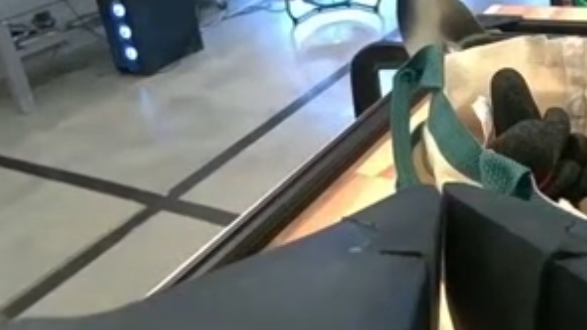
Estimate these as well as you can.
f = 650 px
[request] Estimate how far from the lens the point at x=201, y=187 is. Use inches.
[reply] 97.6 inches.
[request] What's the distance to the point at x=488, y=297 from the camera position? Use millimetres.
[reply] 85 millimetres.
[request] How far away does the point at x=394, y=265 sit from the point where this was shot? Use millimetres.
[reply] 66 millimetres.
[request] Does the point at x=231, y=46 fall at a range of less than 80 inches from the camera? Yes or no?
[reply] No.
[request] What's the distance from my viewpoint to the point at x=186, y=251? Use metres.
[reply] 2.116 metres.
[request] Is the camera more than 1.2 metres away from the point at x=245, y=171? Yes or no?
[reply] Yes.
